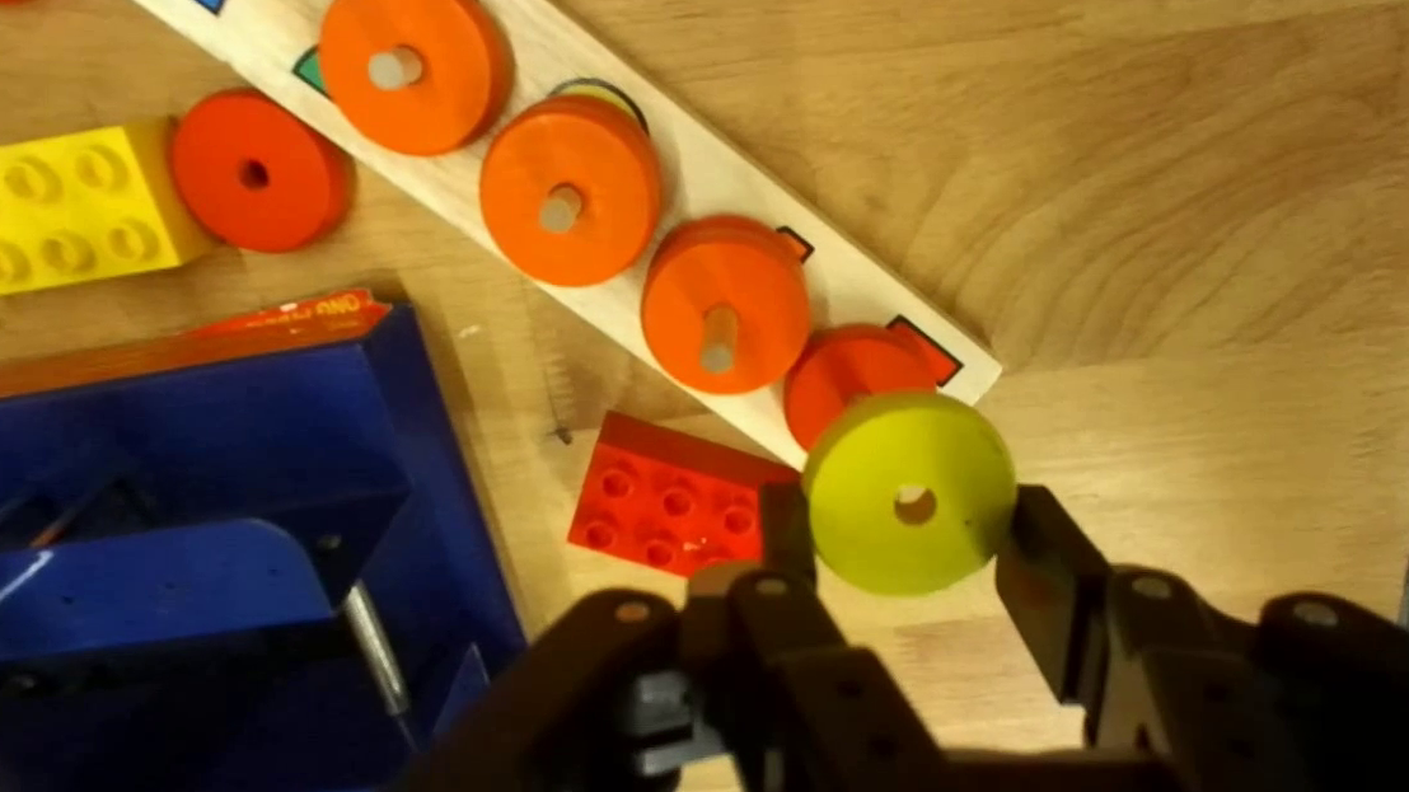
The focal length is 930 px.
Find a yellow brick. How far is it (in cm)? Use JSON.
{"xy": [54, 211], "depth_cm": 21.1}
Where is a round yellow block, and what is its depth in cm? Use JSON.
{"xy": [907, 472], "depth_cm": 15.6}
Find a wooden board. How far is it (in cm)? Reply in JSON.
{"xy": [257, 31], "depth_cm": 19.9}
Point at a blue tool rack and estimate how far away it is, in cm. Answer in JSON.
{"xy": [160, 723], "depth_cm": 23.7}
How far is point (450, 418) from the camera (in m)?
0.25
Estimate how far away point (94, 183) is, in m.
0.21
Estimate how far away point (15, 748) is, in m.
0.24
